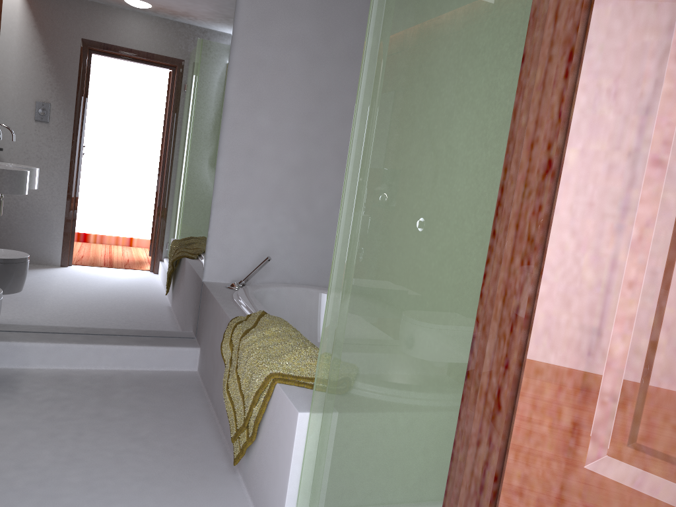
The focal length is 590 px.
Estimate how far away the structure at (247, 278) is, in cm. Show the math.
Edge pixels: (228, 288), (270, 257)
Physical size ≈ 28.2 cm
Apparent size = sqrt((270 - 228)^2 + (288 - 257)^2) = 52 px
Depth = focal length * physical size / apparent size = 590 * 28.2 / 52 = 320.0 cm
